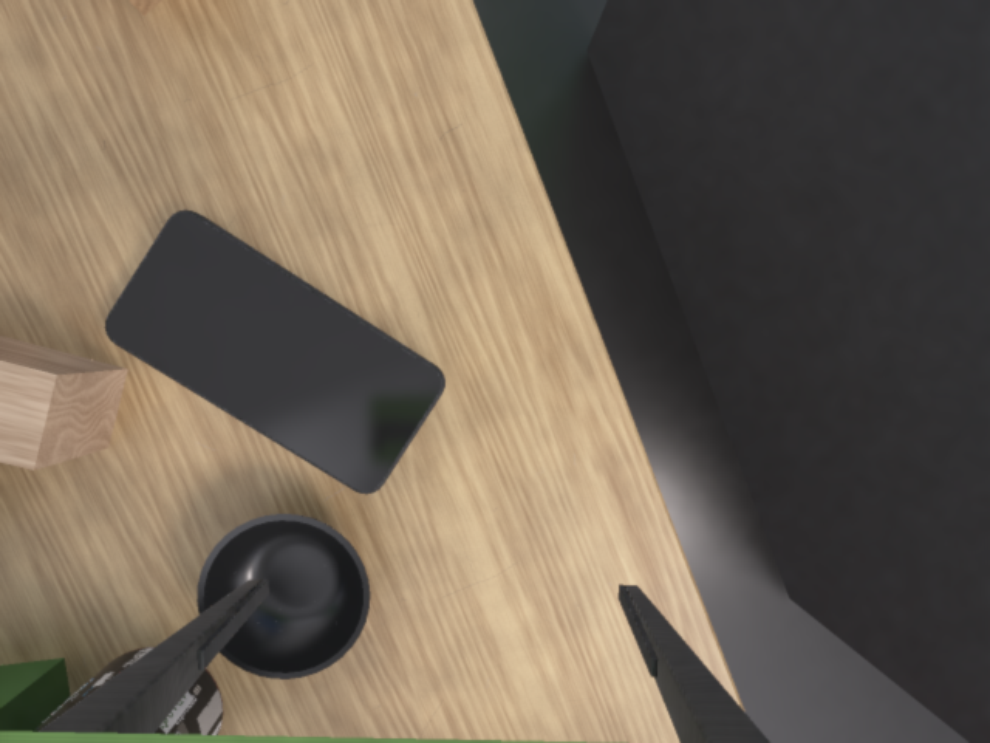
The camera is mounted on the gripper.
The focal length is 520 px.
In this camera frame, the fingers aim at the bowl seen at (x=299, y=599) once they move down.
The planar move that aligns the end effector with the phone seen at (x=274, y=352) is 3.6 in to the left and 2.5 in up.
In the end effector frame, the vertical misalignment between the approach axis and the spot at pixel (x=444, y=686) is 4.3 in down.
